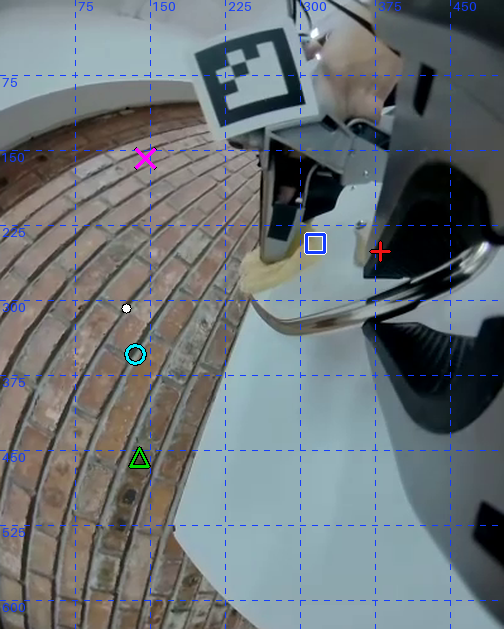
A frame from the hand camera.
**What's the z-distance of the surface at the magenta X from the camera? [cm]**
43.4

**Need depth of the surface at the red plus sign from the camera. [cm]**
7.1

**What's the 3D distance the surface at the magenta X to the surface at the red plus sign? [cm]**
68.0

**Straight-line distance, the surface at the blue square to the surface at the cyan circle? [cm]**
35.2

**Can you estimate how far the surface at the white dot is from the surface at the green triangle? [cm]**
27.4

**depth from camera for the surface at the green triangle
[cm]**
27.7

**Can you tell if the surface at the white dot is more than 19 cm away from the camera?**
Yes.

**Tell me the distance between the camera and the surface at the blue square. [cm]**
18.4

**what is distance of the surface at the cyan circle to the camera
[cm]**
33.1

